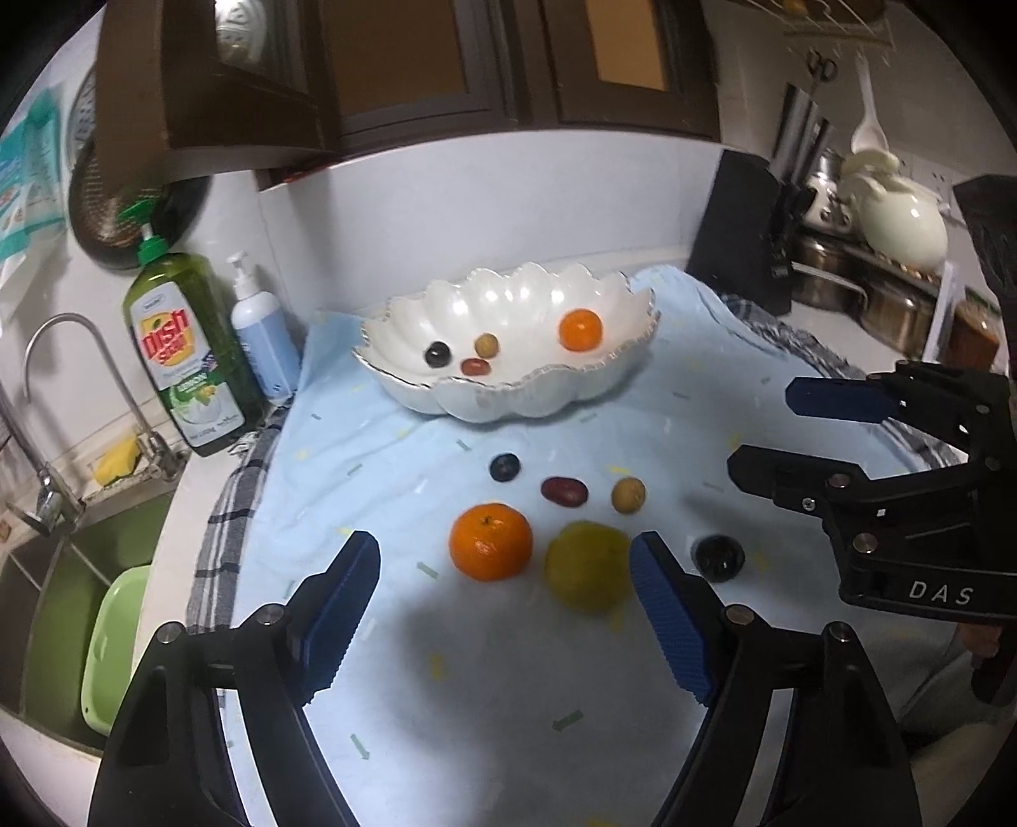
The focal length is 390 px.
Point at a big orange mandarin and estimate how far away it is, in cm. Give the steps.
Position in the image: (490, 541)
Edges: (449, 550), (533, 534)
Size in the image = sqrt((533 - 449)^2 + (550 - 534)^2) = 86 px
Physical size ≈ 4.6 cm
Distance from the camera = focal length * physical size / size in the image = 390 * 4.6 / 86 = 20.9 cm
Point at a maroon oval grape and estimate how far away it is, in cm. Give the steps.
Position in the image: (564, 492)
Edges: (540, 488), (588, 495)
Size in the image = sqrt((588 - 540)^2 + (495 - 488)^2) = 49 px
Physical size ≈ 3.0 cm
Distance from the camera = focal length * physical size / size in the image = 390 * 3.0 / 49 = 23.9 cm
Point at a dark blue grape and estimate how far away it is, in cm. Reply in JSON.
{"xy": [504, 468], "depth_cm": 26.7}
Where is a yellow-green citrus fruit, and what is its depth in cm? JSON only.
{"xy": [588, 567], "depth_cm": 16.9}
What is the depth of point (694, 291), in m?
0.462
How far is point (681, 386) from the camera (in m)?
0.328
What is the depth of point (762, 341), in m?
0.381
